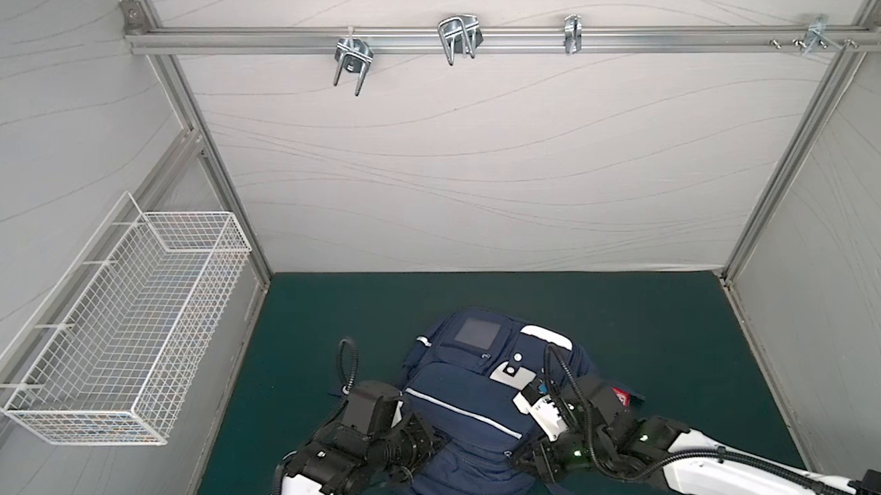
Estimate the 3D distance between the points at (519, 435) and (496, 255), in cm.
54.6
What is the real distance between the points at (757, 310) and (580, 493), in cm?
69.8
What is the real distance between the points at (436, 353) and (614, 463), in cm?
45.9
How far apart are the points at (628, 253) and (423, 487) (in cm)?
75.6
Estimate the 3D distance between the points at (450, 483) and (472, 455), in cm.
6.3
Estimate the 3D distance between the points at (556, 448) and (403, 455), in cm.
22.3
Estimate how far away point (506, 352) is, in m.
1.00
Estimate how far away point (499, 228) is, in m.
1.16
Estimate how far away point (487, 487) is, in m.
0.79
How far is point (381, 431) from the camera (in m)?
0.65
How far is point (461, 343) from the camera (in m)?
1.02
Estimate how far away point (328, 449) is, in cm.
60.3
